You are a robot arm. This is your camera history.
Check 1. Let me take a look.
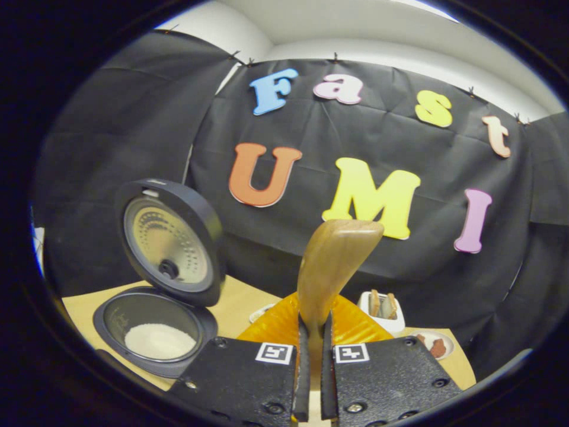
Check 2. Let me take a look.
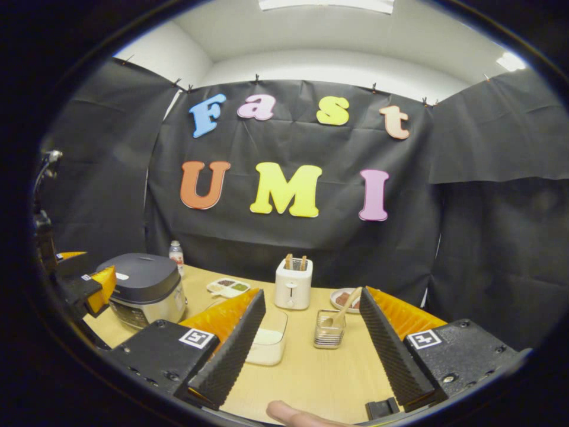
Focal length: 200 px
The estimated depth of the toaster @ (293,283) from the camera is 57.6 centimetres.
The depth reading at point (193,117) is 97.2 centimetres.
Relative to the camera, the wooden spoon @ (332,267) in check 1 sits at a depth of 7.9 centimetres.
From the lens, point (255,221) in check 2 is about 95.7 centimetres away.
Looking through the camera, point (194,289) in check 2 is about 65.2 centimetres away.
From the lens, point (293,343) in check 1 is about 7.1 centimetres away.
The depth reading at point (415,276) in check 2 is 82.7 centimetres.
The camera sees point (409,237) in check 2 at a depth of 84.0 centimetres.
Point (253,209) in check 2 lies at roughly 96.1 centimetres from the camera.
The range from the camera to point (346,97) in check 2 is 89.4 centimetres.
